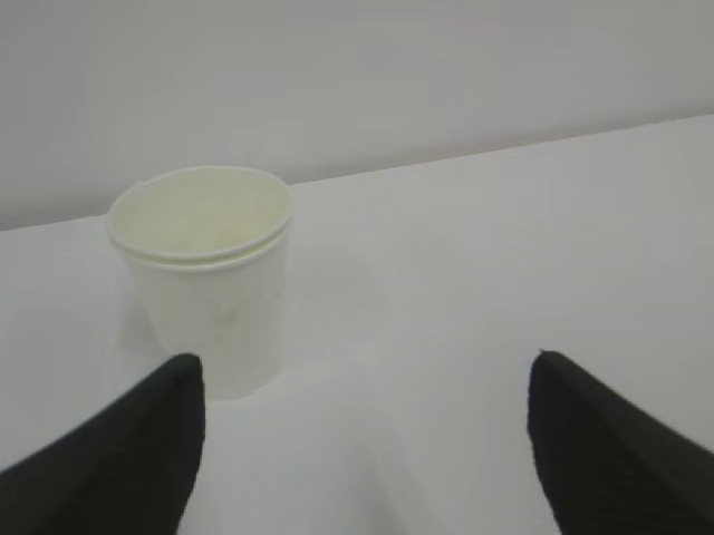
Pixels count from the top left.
Query: Find: distance between gripper tips and the cup. [centimetres] A rough figure will do.
Result: 10cm
